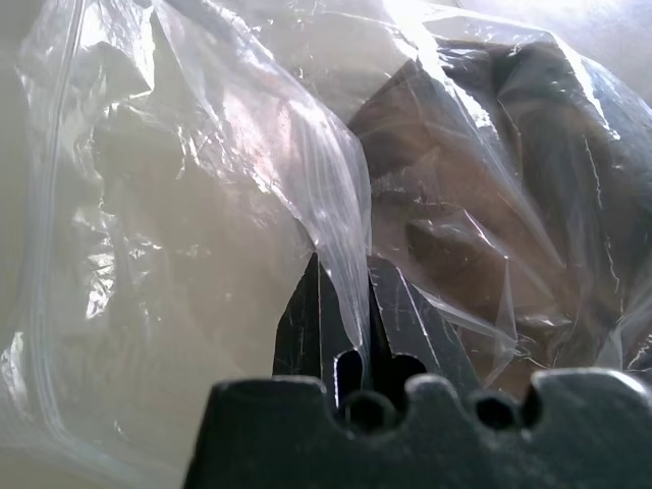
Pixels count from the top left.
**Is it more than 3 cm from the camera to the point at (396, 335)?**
Yep.

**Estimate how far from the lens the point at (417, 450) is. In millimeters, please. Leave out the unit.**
51

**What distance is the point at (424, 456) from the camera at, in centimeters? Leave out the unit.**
5.0

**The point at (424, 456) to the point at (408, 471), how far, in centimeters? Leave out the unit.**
0.3

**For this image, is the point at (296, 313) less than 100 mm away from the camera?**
Yep.

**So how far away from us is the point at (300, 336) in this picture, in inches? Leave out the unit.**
2.8

